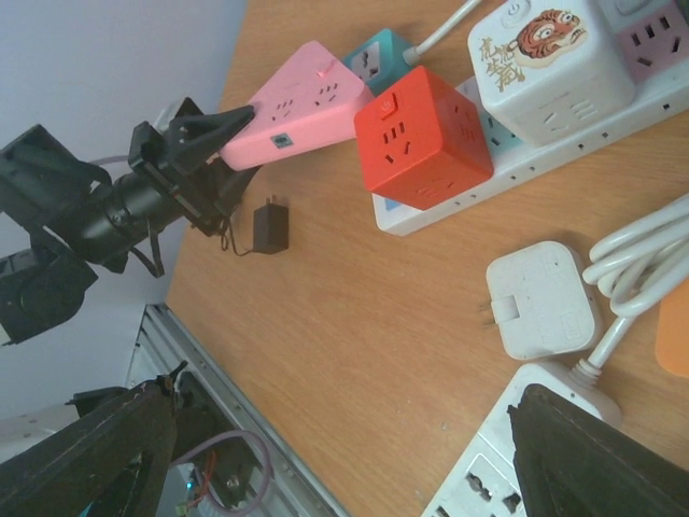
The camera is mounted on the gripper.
[request] How much should the hand move in the plane perpendicular to the gripper's axis to point right at the white power strip?
[reply] 9.0 centimeters to the right, 13.7 centimeters down
[request] How far is it from the fingertips to the white cube at (544,55)?
[reply] 18.1 centimeters
[request] Which is nearer the gripper, the small black charger or the white adapter?
[reply] The white adapter
[request] How distant is the red cube at (425,141) from the gripper fingertips?
[reply] 17.5 centimeters
